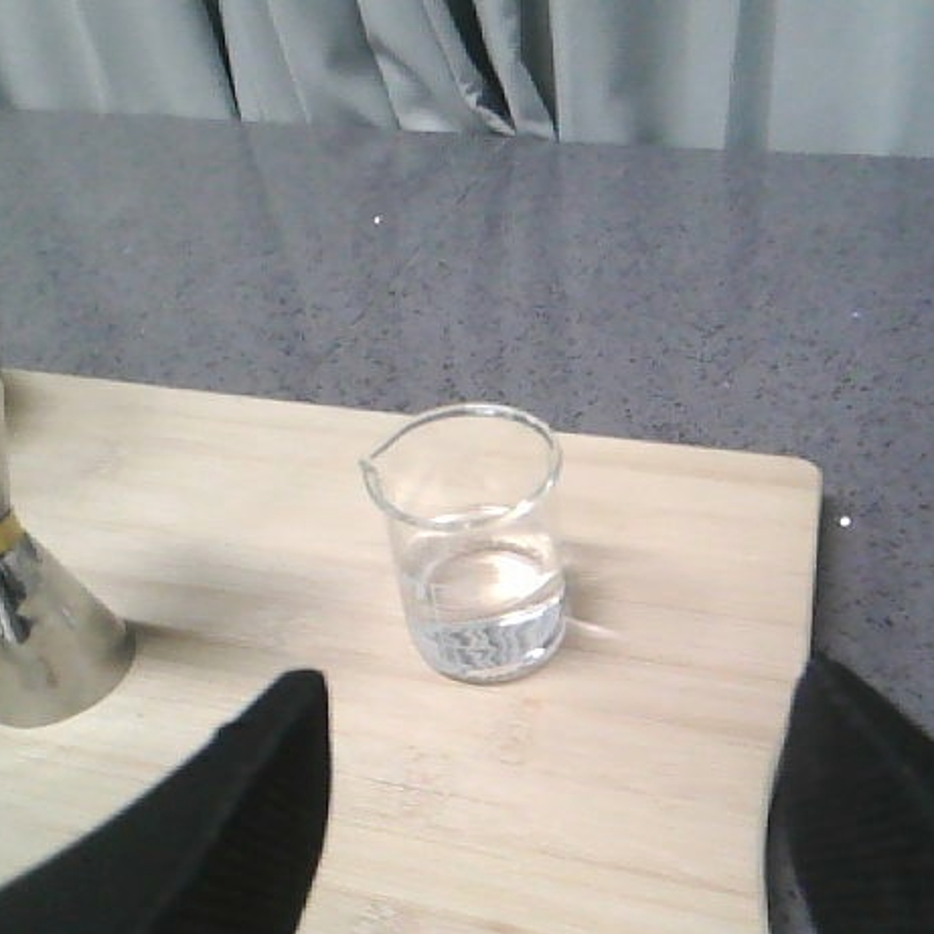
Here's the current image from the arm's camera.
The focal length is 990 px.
lens-to-jigger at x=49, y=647 distance	26 centimetres
L/R of the jigger w.r.t. gripper	Left
